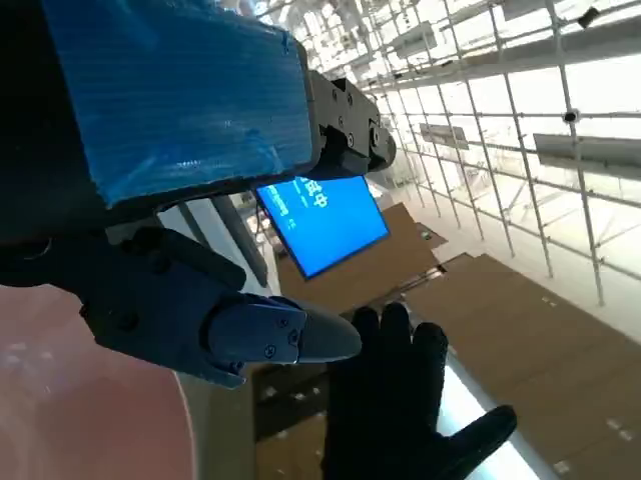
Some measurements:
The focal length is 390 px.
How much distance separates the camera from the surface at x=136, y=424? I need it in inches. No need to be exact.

12

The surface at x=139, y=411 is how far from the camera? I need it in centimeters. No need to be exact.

30

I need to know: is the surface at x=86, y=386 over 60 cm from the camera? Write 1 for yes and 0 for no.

0

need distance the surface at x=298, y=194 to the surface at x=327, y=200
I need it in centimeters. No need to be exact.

10

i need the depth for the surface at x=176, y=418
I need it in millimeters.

305

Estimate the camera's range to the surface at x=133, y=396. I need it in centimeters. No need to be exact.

31

